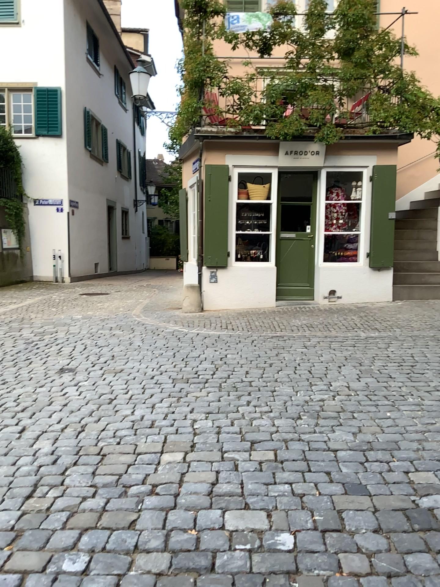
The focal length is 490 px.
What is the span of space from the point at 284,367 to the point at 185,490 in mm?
2404

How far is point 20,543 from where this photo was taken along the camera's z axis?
7.08 feet

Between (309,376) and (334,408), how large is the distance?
2.71 ft

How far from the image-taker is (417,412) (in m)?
3.53

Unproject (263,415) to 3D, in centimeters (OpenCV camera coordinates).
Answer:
(31, 90, 356)

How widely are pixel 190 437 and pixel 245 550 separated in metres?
1.17

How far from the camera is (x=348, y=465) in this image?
9.15 feet

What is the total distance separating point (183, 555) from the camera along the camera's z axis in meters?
2.05

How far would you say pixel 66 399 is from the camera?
399 centimetres

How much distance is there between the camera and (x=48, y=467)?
284cm

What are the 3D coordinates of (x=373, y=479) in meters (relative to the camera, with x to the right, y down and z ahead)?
(0.83, 1.01, 2.63)

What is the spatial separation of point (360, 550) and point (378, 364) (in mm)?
2907

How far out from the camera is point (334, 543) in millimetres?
2109

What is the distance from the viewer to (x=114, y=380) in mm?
4449

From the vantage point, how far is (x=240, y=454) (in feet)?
9.64

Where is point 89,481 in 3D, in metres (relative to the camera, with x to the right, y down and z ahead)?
(-0.72, 1.04, 2.67)
